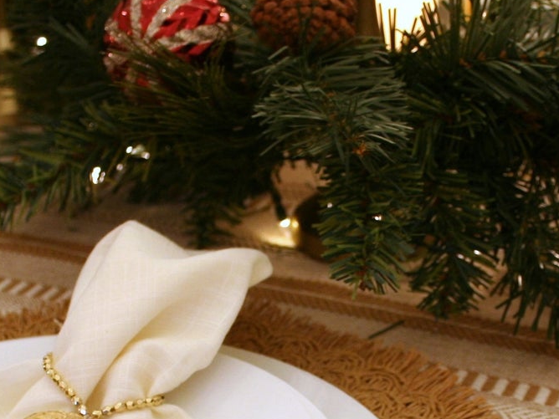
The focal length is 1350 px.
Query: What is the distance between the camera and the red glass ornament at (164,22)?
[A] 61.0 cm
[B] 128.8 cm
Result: A
